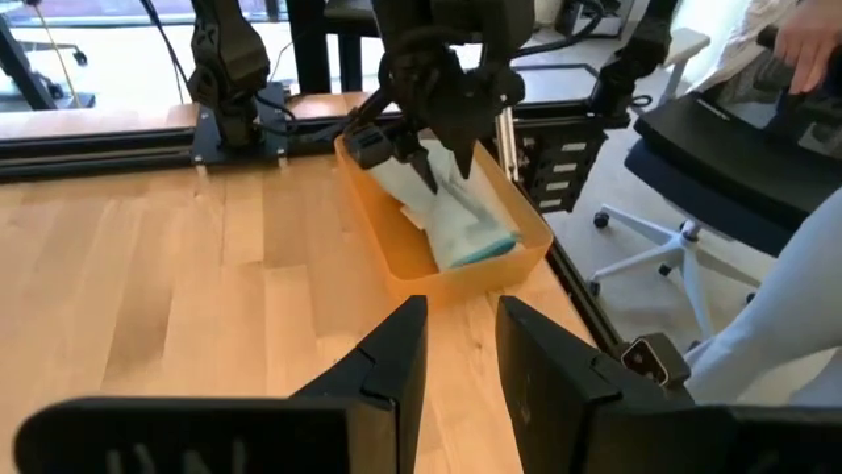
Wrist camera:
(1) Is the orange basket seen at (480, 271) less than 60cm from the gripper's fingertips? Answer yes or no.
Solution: yes
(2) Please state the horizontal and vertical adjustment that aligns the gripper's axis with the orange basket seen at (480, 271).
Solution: 4.6cm to the right; 12.4cm down
